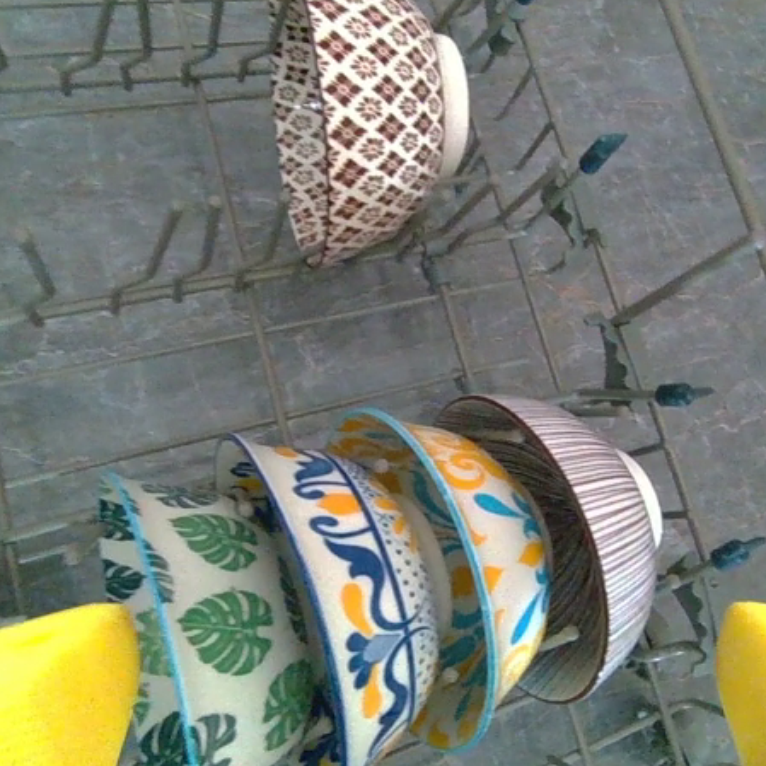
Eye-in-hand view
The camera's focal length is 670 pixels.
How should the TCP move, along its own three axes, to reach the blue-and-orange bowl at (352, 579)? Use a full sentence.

It's 2.0 cm left, 5.0 cm down and 6.7 cm forward in the gripper's frame.

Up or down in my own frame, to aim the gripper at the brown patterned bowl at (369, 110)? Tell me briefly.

You'd move up.

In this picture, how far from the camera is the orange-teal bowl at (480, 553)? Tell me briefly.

Looks like 19.3 cm.

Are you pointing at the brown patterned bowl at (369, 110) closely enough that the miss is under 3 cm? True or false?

false

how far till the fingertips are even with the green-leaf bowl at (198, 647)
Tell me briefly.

5.4 cm or so.

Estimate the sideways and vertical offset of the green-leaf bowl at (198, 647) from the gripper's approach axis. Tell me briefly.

Shift 5.8 cm left and 6.1 cm down.

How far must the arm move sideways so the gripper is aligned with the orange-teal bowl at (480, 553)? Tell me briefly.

1.5 cm right, more or less.

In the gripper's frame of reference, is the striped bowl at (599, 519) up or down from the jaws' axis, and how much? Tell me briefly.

The gripper should go 5.1 cm down.

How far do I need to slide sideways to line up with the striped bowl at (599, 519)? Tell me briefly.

About 5.1 cm right.

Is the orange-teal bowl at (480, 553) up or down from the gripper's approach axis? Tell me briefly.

Go down.

